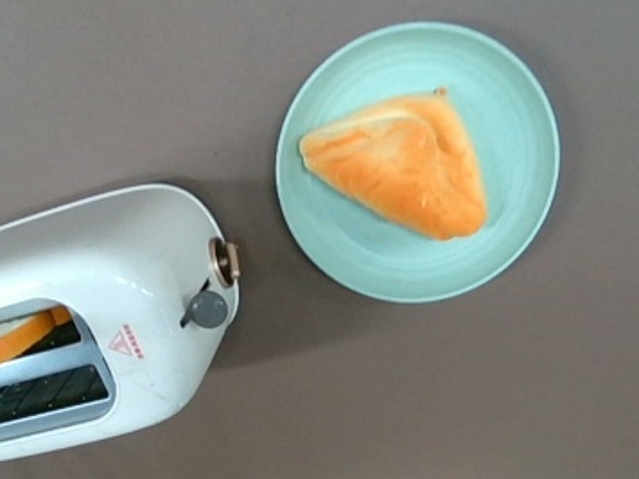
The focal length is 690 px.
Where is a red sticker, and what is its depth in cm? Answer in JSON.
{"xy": [128, 339], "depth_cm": 41.9}
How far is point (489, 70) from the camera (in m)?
0.471
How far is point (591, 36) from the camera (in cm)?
46.6
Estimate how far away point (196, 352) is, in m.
0.443
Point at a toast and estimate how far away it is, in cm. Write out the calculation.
Pixel: (402, 167)
Endpoints: (346, 195), (475, 151)
Size in the image = √((475 − 346)² + (195 − 151)²) = 136 px
Real size ≈ 9.5 cm
Depth = focal length × real size ÷ size in the image = 690 × 9.5 ÷ 136 = 48.2 cm
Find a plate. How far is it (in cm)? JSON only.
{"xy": [334, 225], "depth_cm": 53.6}
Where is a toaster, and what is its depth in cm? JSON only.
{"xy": [131, 271], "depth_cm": 40.9}
